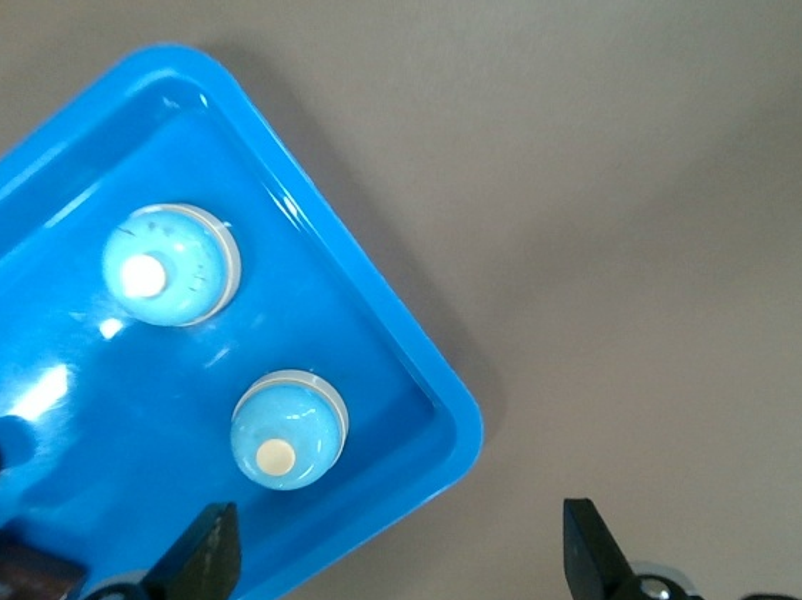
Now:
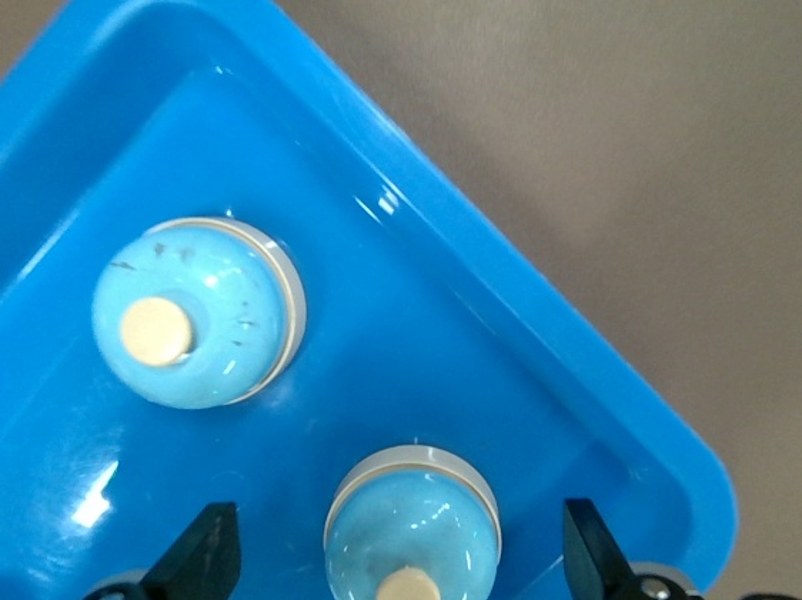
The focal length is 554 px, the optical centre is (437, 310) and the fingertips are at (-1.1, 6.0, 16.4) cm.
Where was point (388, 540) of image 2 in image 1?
[270, 422]
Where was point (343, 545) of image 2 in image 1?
[242, 421]
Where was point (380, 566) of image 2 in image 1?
[262, 436]
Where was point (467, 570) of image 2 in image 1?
[317, 450]
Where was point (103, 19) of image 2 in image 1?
[134, 82]
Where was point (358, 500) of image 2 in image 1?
[257, 397]
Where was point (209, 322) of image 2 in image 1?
[176, 275]
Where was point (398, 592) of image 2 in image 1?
[270, 452]
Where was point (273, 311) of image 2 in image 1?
[217, 272]
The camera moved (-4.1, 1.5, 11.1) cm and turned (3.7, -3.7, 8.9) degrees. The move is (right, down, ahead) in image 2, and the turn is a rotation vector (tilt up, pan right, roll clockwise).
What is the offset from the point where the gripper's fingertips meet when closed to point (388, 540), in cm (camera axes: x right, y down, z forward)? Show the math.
Same point in image 1: (270, 422)
Lens distortion: small
With the camera's turn undone = (270, 422) rotated by (-3.7, 3.7, -8.9) degrees = (328, 479)
Disparity in y = 479 - 540 = -61 px
Pixels from centre = 479 - 310 = 169 px
Depth = (focal length * move down - pixels from centre * move ahead) / disparity = (554 * 1.5 - 169 * 11.1) / (-61) = (831 - 1875.9) / (-61) = -1044.9 / (-61) = 17.1 cm
Right of the camera = (x - centre x) * depth / focal length = (388 - 437) * 17.1 / 554 = -1.5 cm
Down from the camera = (y - centre y) * depth / focal length = (540 - 310) * 17.1 / 554 = 7.1 cm
From the fingertips = (right, down, depth) - fingertips = (-1.5, 7.1, 17.1) - (-1.1, 6.0, 16.4) = (-0.4, 1.1, 0.7) cm
Between the fingers? maybe
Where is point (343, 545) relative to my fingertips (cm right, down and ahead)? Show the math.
Same point in image 1: (242, 421)
Lens distortion: small
With the camera's turn undone = (242, 421) rotated by (-3.7, 3.7, -8.9) degrees = (300, 482)
Disparity in y = 482 - 545 = -63 px
Pixels from centre = 482 - 310 = 172 px
Depth = (focal length * move down - pixels from centre * move ahead) / disparity = (554 * 1.5 - 172 * 11.1) / (-63) = (831 - 1909.2) / (-63) = -1078.2 / (-63) = 17.1 cm
Right of the camera = (x - centre x) * depth / focal length = (343 - 437) * 17.1 / 554 = -2.9 cm
Down from the camera = (y - centre y) * depth / focal length = (545 - 310) * 17.1 / 554 = 7.3 cm
From the fingertips = (right, down, depth) - fingertips = (-2.9, 7.3, 17.1) - (-1.1, 6.0, 16.4) = (-1.8, 1.3, 0.7) cm
Between the fingers? maybe
